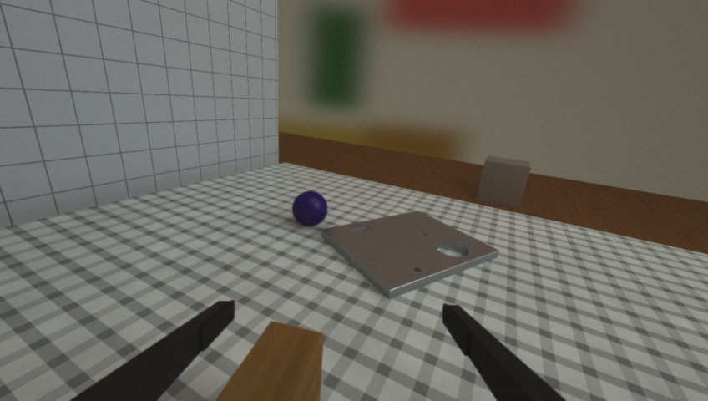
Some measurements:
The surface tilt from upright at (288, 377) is 90 degrees.
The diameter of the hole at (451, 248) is 4.6 centimetres.
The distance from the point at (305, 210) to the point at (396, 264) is 16.3 centimetres.
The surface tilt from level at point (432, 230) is 0 degrees.
